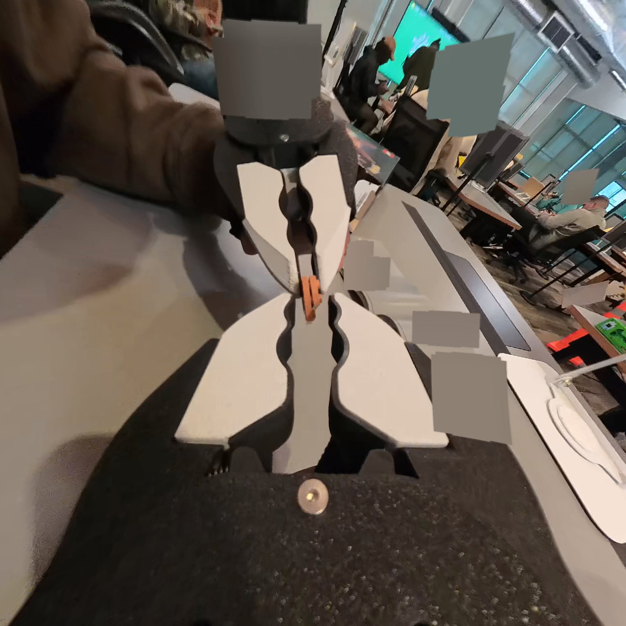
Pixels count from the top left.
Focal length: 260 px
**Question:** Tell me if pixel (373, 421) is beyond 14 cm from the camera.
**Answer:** Nope.

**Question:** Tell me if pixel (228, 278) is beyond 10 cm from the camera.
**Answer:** Yep.

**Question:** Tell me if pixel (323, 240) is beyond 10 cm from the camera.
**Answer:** Yep.

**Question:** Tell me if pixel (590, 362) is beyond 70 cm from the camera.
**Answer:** Yep.

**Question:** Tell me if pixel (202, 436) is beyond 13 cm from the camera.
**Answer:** Nope.

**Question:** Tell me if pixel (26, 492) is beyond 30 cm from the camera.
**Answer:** Nope.

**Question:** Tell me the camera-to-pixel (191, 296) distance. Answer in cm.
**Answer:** Approximately 24.0 cm.

